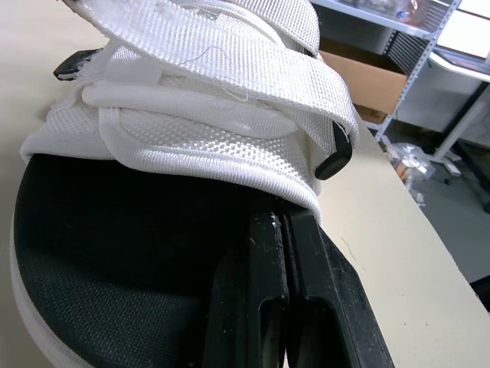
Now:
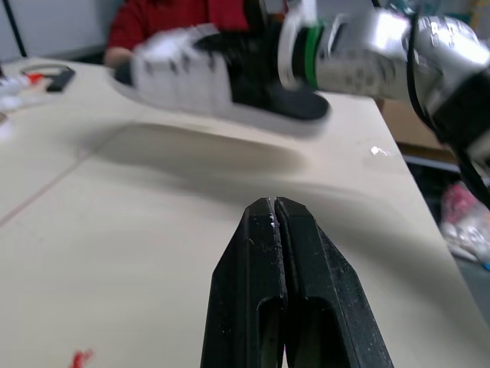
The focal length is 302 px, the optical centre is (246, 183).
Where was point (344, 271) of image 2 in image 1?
on the gripper
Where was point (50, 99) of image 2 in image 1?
out of view
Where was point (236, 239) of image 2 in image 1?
on the gripper
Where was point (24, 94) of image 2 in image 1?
out of view
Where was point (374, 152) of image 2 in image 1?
hidden
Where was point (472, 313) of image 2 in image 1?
[411, 204]
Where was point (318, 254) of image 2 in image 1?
on the gripper
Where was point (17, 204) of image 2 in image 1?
out of view
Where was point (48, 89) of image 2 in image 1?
out of view
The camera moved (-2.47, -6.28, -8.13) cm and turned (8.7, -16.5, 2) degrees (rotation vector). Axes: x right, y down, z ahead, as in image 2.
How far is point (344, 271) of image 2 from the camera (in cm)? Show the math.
In image 1: it moves with the camera, so can't triangulate
Estimated depth ≈ 6.5 cm
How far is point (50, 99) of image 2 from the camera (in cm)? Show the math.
In image 1: out of view, so can't triangulate
Estimated depth ≈ 51.2 cm
